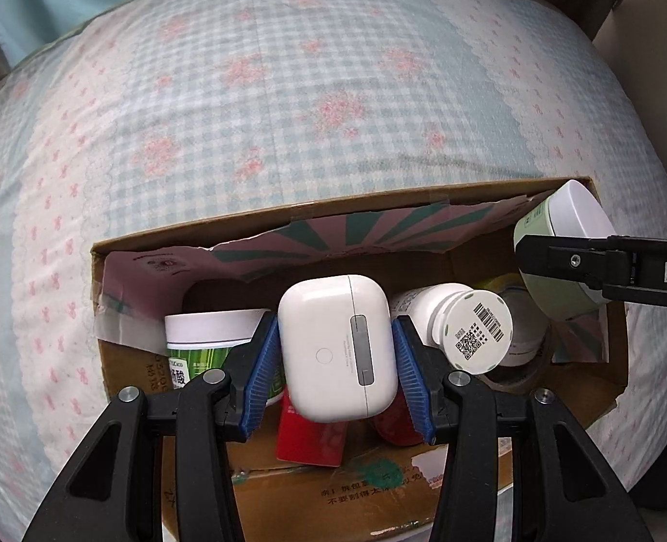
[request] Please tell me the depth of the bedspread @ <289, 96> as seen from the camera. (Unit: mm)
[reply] About 236 mm.
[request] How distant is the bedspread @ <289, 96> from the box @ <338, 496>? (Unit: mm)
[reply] About 312 mm, straight-line.
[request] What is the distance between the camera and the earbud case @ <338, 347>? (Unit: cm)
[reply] Close to 10.2 cm.
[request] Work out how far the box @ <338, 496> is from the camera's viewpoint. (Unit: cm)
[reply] Looks like 14.1 cm.
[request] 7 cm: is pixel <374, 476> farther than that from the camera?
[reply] Yes
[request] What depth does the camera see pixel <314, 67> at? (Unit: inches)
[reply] Somewhere near 9.6 in.
